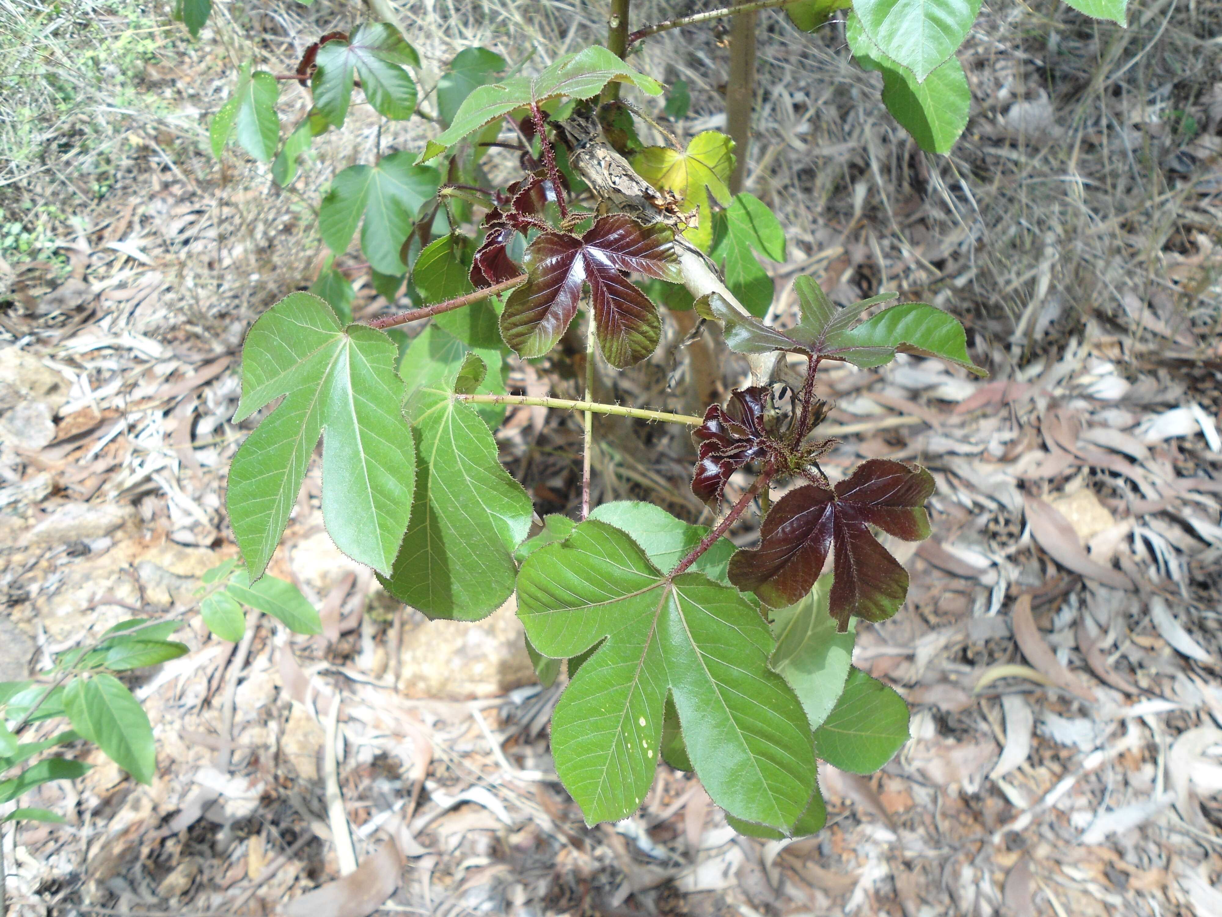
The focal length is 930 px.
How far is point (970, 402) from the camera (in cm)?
103.0
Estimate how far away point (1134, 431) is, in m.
0.975
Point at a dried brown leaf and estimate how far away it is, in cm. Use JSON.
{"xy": [1044, 651], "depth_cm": 87.1}
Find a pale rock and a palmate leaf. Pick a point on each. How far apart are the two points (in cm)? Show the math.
Pale rock: pixel (465, 657), depth ≈ 90.8 cm
Palmate leaf: pixel (655, 664), depth ≈ 39.4 cm
Gap across the image ≈ 19.3 cm
Depth gap = 90.8 - 39.4 = 51.4 cm
Distance = √(gap across the image² + depth gap²) = √(19.3² + 51.4²) = 54.9 cm
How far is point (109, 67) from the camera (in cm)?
116.8
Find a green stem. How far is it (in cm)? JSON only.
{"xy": [582, 407], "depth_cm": 41.0}
